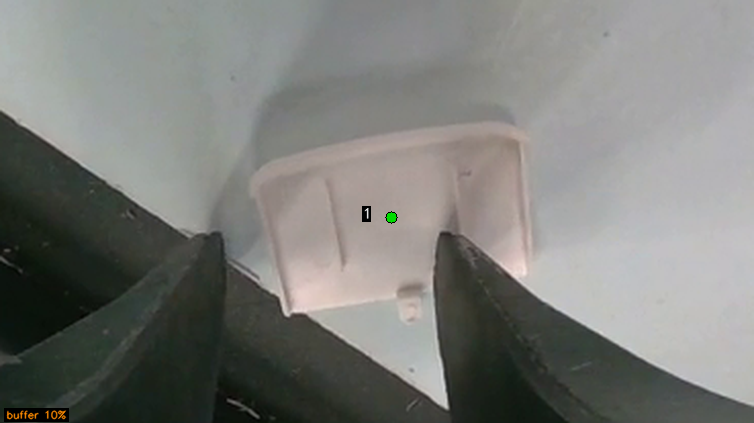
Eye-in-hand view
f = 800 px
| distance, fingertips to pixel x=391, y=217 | 14mm |
